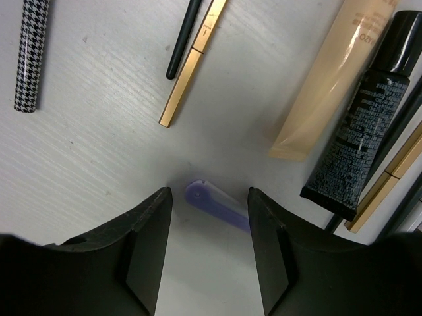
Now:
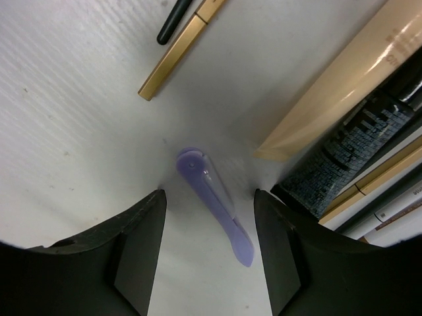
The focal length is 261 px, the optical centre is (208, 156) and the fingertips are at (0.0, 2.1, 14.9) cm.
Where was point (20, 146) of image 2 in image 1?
[71, 193]
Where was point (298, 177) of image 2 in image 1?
[321, 172]
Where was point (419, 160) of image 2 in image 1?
out of view
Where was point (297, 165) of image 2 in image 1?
[319, 162]
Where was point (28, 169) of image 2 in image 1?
[78, 214]
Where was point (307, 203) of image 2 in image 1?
[338, 195]
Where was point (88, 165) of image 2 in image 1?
[127, 201]
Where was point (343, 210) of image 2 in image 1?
[383, 199]
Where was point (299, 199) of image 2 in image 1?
[328, 194]
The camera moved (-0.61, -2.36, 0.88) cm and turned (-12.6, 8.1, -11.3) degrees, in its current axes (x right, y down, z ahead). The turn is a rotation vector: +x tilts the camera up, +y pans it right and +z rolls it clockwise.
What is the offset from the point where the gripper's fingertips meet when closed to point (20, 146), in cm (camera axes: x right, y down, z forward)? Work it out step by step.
Match in image 1: (71, 193)
Lens distortion: small
With the camera's turn undone = (71, 193) rotated by (12.6, -8.1, 11.3) degrees = (20, 102)
Shift in y = 102 - 146 = -44 px
Pixels from centre = 102 - 156 = -54 px
Depth = (focal length * move down - pixels from centre * move ahead) / shift = (261 * (-2.36) - (-54) * 0.88) / (-44) = (-615.96 - (-47.52)) / (-44) = -568.44 / (-44) = 12.9 cm
Right of the camera = (x - centre x) * depth / focal length = (20 - 208) * 12.9 / 261 = -9.3 cm
Down from the camera = (y - centre y) * depth / focal length = (146 - 156) * 12.9 / 261 = -0.5 cm
Offset = (right, down, depth) - fingertips = (-9.3, -0.5, 12.9) - (0.0, 2.1, 14.9) = (-9.3, -2.6, -2.0) cm
If I closed now, would that point be between the fingertips? no
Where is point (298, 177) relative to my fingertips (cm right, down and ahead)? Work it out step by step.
Match in image 1: (321, 172)
Lens distortion: small
With the camera's turn undone = (321, 172) rotated by (12.6, -8.1, 11.3) degrees = (280, 133)
Shift in y = 133 - 177 = -44 px
Pixels from centre = 133 - 156 = -23 px
Depth = (focal length * move down - pixels from centre * move ahead) / shift = (261 * (-2.36) - (-23) * 0.88) / (-44) = (-615.96 - (-20.24)) / (-44) = -595.72 / (-44) = 13.5 cm
Right of the camera = (x - centre x) * depth / focal length = (298 - 208) * 13.5 / 261 = 4.7 cm
Down from the camera = (y - centre y) * depth / focal length = (177 - 156) * 13.5 / 261 = 1.1 cm
Offset = (right, down, depth) - fingertips = (4.7, 1.1, 13.5) - (0.0, 2.1, 14.9) = (4.7, -1.0, -1.4) cm
If I closed now, would that point be between the fingertips? maybe
